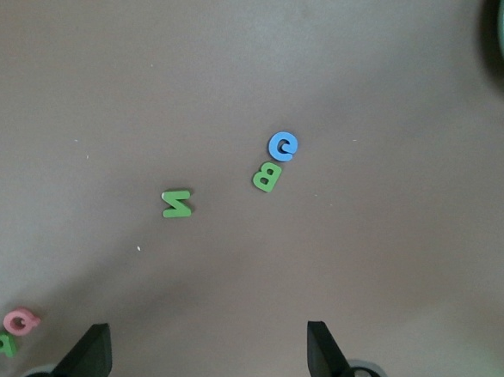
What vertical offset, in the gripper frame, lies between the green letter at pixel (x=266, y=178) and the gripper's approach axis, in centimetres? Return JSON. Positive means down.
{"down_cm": -6.8}
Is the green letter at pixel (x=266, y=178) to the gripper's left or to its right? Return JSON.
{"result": "right"}
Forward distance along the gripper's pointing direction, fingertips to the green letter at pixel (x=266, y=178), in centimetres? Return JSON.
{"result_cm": 21.6}
